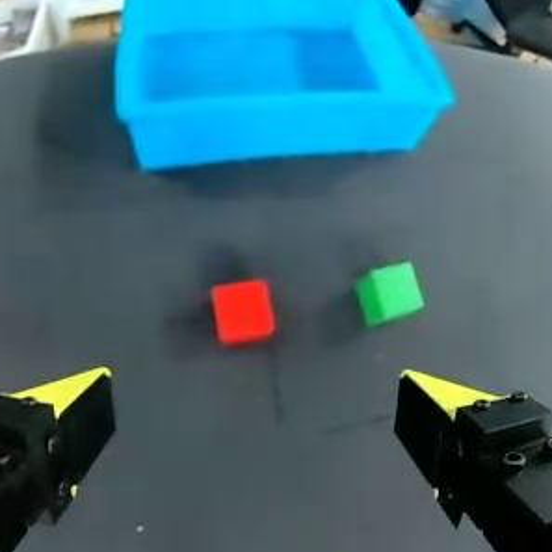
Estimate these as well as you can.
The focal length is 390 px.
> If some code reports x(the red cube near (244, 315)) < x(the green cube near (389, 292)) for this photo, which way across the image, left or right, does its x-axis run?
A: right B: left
A
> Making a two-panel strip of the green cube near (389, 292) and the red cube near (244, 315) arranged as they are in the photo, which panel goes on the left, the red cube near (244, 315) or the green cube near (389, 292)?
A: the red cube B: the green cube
A
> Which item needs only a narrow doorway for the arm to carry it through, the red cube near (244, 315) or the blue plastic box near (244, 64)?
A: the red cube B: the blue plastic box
A
